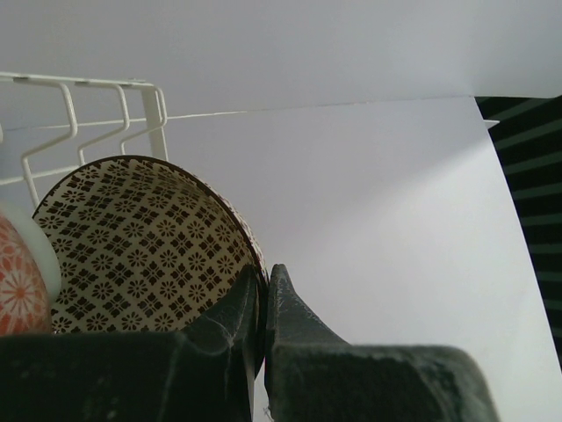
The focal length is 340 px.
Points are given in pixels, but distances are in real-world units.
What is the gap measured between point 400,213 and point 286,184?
0.241 meters

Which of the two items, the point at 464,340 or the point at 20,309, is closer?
the point at 20,309

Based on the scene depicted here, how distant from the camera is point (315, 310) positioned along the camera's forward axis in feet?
1.930

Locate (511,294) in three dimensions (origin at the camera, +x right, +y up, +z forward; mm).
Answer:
(489, -175, 730)

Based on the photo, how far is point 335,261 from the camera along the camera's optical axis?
61.5 centimetres

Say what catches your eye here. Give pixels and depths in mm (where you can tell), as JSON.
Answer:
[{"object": "tilted white wire dish rack", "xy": [71, 105]}, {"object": "brownish lattice-pattern bowl", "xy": [133, 247], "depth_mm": 174}]

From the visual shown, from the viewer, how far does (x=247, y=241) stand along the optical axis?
5.00 inches

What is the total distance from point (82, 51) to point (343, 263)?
49.1cm

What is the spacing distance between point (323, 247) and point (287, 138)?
209 millimetres

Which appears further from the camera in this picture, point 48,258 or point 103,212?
point 103,212

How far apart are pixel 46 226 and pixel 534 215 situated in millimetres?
2109

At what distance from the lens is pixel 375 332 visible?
0.615 m

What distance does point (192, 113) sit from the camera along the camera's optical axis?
57.6cm

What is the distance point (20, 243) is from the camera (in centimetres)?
9.9

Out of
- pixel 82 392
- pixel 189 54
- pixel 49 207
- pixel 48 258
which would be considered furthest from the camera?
pixel 189 54

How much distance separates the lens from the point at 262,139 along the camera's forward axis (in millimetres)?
613

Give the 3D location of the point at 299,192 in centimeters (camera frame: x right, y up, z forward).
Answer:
(2.4, 3.8, 61.7)

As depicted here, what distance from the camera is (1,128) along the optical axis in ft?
1.587
